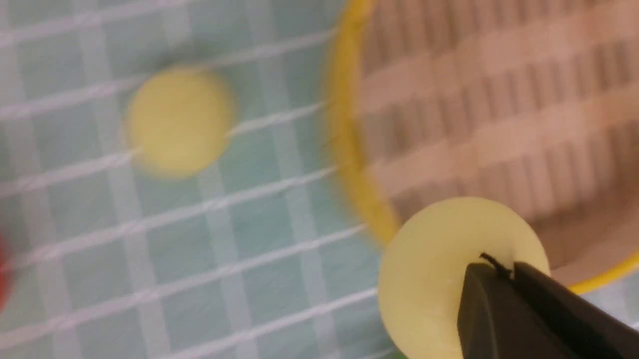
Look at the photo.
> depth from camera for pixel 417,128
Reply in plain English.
Looking through the camera, pixel 417,128 is about 253 mm away.
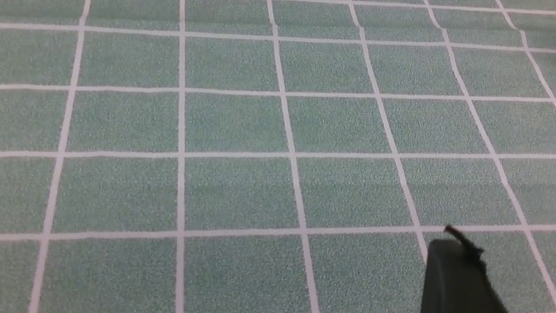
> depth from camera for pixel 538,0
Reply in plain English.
Looking through the camera, pixel 538,0 is about 371 mm away.
